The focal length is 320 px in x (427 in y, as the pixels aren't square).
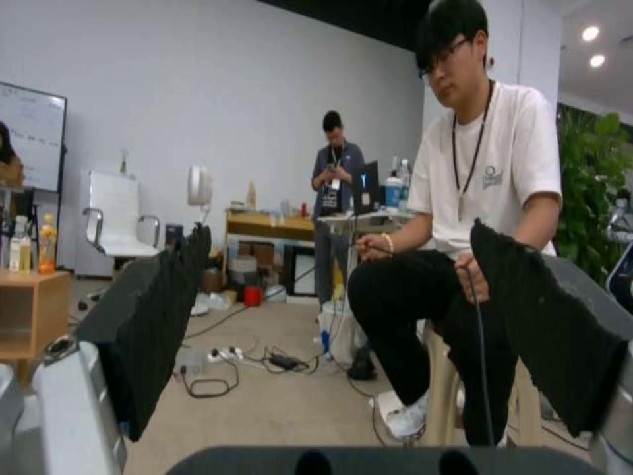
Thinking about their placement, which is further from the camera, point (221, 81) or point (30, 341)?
point (221, 81)

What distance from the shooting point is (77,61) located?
387.4 centimetres

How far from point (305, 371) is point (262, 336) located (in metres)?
0.624

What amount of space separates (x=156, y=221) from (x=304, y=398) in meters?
2.206

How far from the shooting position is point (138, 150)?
4093 mm

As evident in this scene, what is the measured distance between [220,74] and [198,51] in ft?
1.131

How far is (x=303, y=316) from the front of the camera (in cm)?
305.5

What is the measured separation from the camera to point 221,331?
2.418 meters

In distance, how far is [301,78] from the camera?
15.536 ft

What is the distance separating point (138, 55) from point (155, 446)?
4.119m

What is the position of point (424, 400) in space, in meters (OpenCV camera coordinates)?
(0.337, 0.394, 1.026)

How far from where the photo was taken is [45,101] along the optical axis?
369.8cm

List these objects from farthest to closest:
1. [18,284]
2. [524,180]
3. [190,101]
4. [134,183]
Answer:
[190,101]
[134,183]
[18,284]
[524,180]

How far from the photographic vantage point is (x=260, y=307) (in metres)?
3.241

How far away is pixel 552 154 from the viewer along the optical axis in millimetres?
828

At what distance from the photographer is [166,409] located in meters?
1.353

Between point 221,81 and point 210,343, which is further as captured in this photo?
point 221,81

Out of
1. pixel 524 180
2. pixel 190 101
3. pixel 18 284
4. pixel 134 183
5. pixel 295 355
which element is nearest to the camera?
pixel 524 180

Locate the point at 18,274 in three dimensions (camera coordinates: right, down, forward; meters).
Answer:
(-1.312, 0.126, 1.388)

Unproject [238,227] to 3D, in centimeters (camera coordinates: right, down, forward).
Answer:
(-94.8, -7.7, 375.8)

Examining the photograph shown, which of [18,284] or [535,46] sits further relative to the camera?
[535,46]

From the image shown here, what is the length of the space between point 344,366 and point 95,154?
377.9 cm

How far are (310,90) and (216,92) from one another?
1339 mm
